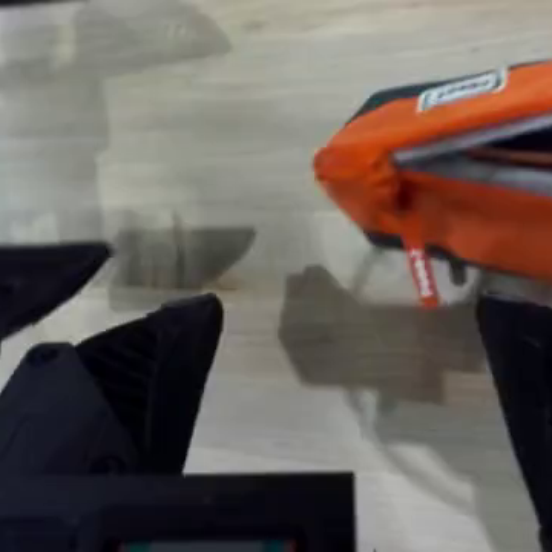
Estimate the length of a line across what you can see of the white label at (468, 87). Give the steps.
Real size ≈ 3.6 cm
Edges: (418, 101), (506, 77)
Size in the image = √((506 - 418)² + (101 - 77)²) = 91 px
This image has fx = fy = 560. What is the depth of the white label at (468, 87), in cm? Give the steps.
Depth = focal length × real size / size in the image = 560 × 3.6 / 91 = 22.2 cm
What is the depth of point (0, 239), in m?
0.363
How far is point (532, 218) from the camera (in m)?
0.202
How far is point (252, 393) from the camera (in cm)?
31.7
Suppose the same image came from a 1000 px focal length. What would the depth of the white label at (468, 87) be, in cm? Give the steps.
Depth = focal length × real size / size in the image = 1000 × 3.6 / 91 = 39.6 cm
